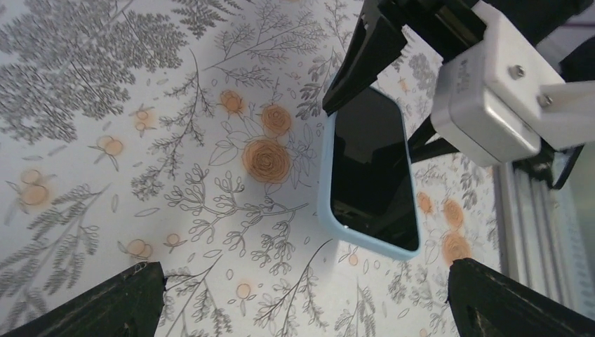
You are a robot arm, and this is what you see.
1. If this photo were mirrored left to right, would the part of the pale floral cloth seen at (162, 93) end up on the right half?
yes
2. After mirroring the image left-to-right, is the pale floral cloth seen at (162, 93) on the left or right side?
right
